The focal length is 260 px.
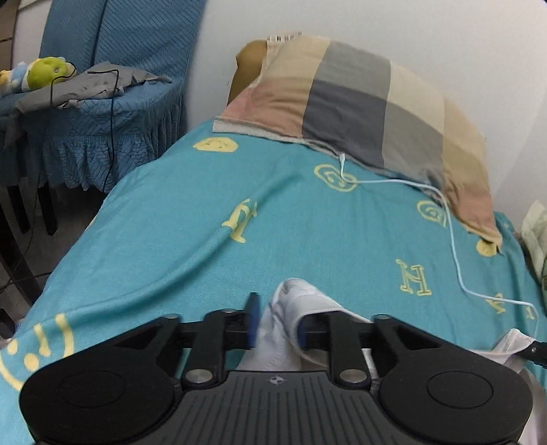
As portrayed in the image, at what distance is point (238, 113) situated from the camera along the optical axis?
0.413 meters

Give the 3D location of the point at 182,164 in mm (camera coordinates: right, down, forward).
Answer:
(-94, -60, 258)

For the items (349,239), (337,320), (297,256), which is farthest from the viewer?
(349,239)

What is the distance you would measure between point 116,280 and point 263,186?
0.518 ft

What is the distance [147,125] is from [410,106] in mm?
560

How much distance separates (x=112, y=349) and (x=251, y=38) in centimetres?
80.3

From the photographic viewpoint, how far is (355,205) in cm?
28.3

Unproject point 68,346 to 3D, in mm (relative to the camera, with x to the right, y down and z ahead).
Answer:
(-108, 62, 95)

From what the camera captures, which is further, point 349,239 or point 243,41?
point 243,41

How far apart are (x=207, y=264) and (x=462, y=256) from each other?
308 millimetres

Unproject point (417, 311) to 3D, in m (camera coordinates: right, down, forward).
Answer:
(0.118, 0.071, 0.185)

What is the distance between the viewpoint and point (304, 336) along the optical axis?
95mm

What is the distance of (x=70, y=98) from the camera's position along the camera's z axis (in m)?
0.346

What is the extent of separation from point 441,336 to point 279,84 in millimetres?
460

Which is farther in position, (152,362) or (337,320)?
(337,320)

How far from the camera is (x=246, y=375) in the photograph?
0.059 metres

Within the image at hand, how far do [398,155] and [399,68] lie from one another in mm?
231

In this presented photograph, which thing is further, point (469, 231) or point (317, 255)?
point (469, 231)

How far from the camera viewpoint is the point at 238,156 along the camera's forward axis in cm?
29.2

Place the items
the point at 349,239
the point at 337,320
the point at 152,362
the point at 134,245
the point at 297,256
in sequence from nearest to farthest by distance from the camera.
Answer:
1. the point at 152,362
2. the point at 337,320
3. the point at 134,245
4. the point at 297,256
5. the point at 349,239

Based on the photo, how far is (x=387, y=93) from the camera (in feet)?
1.462

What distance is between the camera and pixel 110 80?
1.392ft

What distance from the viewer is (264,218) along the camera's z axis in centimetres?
22.1
